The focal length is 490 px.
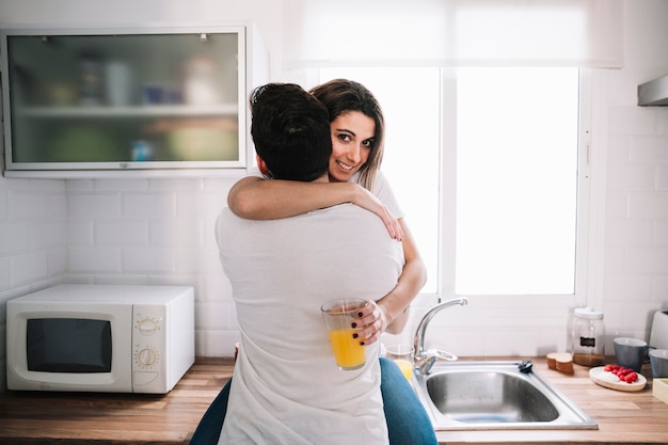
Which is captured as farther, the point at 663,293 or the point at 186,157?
the point at 663,293

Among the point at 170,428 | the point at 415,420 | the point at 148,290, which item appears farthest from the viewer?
the point at 148,290

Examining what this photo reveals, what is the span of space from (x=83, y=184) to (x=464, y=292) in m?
1.70

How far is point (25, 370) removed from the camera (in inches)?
66.2

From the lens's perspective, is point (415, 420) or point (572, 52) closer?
point (415, 420)

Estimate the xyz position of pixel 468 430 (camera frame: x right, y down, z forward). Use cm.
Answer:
(40, 62, 145)

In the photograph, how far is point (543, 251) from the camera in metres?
2.16

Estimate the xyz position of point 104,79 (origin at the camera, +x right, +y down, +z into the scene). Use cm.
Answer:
(-80, -50, 171)

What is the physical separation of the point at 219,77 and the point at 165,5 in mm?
599

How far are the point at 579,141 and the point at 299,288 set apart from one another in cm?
169

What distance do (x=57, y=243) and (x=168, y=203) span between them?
1.57 feet

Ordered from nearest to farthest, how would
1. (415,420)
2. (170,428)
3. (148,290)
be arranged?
1. (415,420)
2. (170,428)
3. (148,290)

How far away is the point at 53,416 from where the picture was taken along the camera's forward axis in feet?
5.03

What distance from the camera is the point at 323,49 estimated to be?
194 centimetres

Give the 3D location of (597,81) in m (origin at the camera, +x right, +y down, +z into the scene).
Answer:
(1.10, -0.59, 2.05)

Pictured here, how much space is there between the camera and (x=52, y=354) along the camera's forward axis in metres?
1.68

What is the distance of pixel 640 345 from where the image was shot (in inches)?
74.4

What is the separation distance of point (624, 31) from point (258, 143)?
1856 mm

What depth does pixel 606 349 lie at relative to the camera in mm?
2086

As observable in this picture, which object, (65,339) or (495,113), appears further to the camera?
(495,113)

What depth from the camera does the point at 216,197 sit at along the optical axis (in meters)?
2.06

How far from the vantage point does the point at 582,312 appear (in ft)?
6.59

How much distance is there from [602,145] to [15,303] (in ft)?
7.61
